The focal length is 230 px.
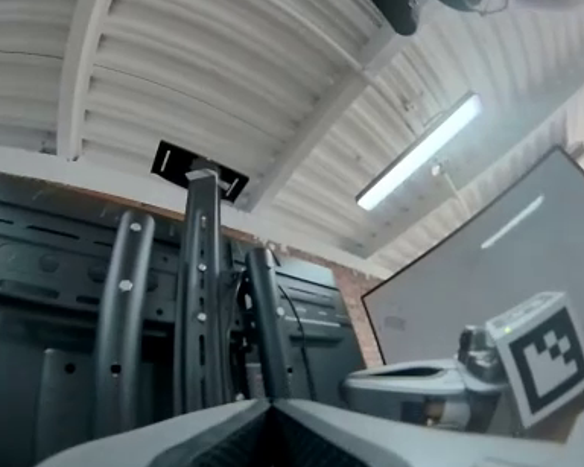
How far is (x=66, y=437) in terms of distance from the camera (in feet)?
0.349

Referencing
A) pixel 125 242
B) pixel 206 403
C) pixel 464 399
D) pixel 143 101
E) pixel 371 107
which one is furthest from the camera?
pixel 371 107

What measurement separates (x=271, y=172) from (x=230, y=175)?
141.3 cm

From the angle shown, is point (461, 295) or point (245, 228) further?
point (245, 228)

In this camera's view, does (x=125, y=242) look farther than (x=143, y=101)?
No

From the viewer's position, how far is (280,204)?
2.323m

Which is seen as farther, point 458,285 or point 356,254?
point 356,254

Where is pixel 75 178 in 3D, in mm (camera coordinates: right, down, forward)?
(-1371, -443, 1161)

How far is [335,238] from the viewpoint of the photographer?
2.838 meters

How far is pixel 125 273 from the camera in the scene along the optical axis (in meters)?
0.219

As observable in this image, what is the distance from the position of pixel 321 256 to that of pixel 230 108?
5.280ft

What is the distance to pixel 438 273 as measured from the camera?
98.0 centimetres

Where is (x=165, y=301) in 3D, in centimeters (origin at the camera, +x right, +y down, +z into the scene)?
(-17.1, 8.7, 27.2)

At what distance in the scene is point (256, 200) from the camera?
2.091m

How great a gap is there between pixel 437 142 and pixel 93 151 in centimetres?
244.4

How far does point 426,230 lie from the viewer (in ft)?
9.561

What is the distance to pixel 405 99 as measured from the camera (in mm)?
1704

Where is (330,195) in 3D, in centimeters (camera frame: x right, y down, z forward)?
(38.8, -38.4, 238.8)

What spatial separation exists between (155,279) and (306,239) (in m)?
2.263

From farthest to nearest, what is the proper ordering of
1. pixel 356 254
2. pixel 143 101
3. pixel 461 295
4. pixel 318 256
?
pixel 356 254 > pixel 318 256 > pixel 143 101 > pixel 461 295

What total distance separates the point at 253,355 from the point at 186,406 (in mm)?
140

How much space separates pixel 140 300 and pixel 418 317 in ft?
3.719

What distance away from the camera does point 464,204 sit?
261.5 centimetres
